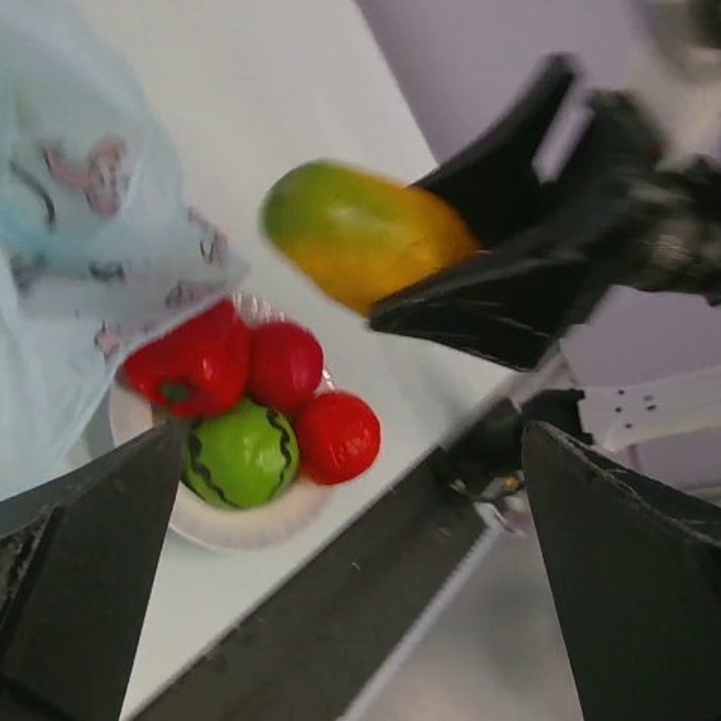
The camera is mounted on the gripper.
What's the forward offset of the red fruit @ (338, 428) from the fingertips along the tool axis?

16.4 centimeters

Which way should the end effector shift to line up with the red fruit @ (338, 428), left or right?

left

For the next grasp on the plate @ (221, 529), shift left or shift right?

left

Suppose you drive the end effector forward by 15 centimeters. Would you still come up short of the plate @ (221, 529)? (yes/no)

no

Would you say the green fruit @ (241, 457) is less than 10 centimeters from the gripper's fingertips? (yes/no)

no

